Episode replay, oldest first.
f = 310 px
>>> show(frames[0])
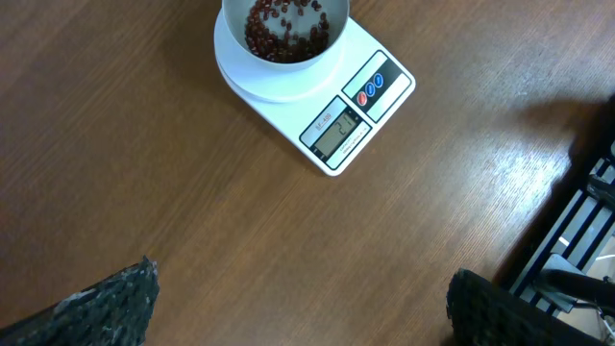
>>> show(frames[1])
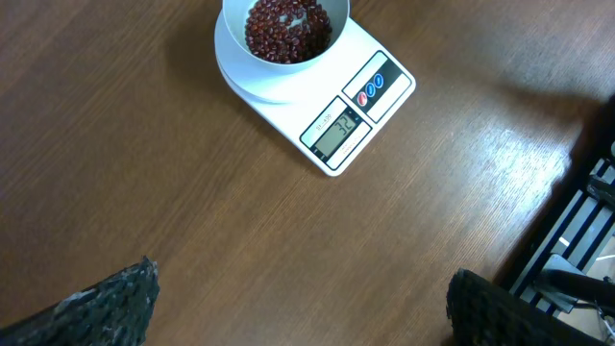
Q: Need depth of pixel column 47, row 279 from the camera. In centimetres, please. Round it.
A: 35 cm.
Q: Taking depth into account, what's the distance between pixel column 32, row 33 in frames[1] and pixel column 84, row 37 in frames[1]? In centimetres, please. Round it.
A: 6 cm.
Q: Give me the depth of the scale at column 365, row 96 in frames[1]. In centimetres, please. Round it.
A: 36 cm.
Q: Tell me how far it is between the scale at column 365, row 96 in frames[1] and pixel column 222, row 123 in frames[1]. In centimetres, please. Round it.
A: 17 cm.
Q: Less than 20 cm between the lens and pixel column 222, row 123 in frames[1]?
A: Nope.
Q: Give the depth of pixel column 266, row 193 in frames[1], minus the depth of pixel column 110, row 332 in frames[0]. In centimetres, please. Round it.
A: 29 cm.
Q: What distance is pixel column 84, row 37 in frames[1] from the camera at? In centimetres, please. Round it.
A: 37 cm.
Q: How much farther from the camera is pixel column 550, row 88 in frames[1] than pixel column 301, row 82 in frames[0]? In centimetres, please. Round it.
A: 5 cm.
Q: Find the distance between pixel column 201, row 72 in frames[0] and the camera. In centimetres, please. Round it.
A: 37 cm.
